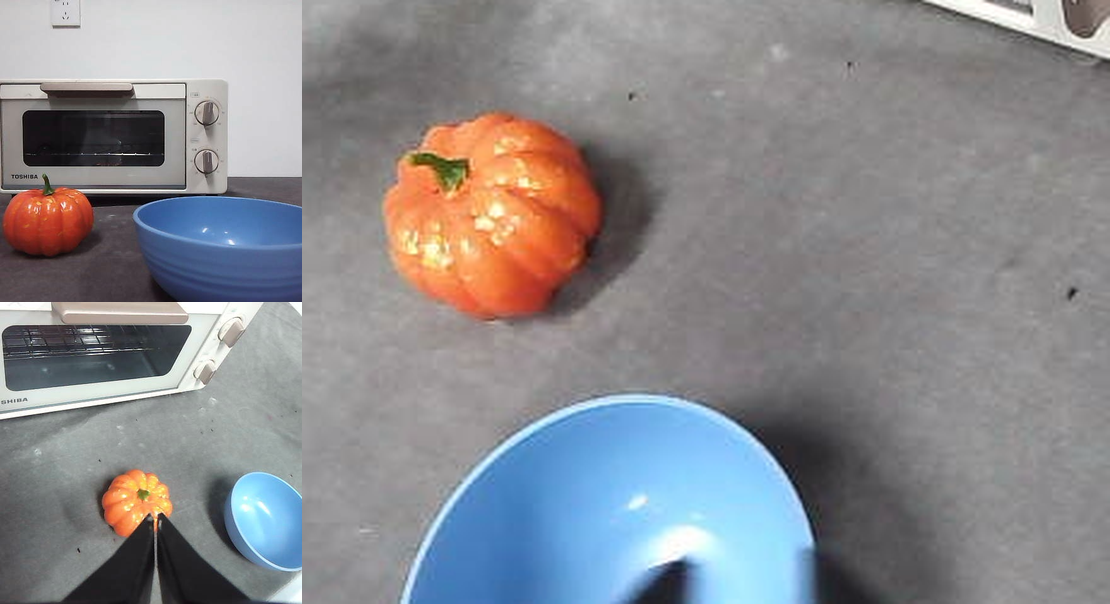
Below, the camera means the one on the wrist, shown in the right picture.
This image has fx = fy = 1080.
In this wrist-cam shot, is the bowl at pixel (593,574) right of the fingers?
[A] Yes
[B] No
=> B
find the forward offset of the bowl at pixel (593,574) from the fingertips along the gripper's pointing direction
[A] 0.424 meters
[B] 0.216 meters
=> B
